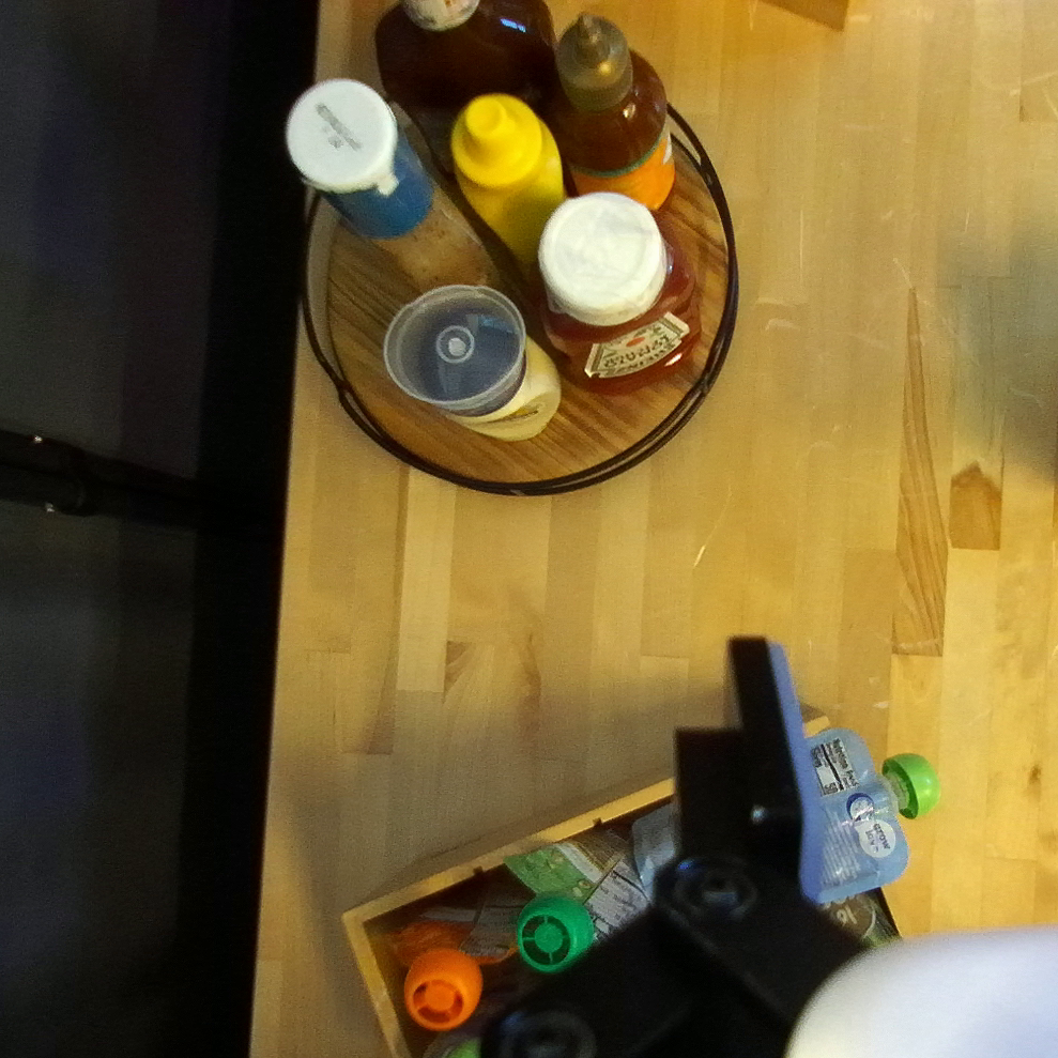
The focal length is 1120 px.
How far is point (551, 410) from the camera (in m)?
0.588
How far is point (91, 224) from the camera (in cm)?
73.4
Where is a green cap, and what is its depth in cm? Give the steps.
Position in the image: (555, 924)
Edge pixels: (523, 958), (581, 904)
Size in pixels = √((581 − 523)² + (958 − 904)²) = 79 px
Real size ≈ 3.7 cm
Distance from the camera = focal length × real size / size in pixels = 1120 × 3.7 / 79 = 52.5 cm
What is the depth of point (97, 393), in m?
0.752
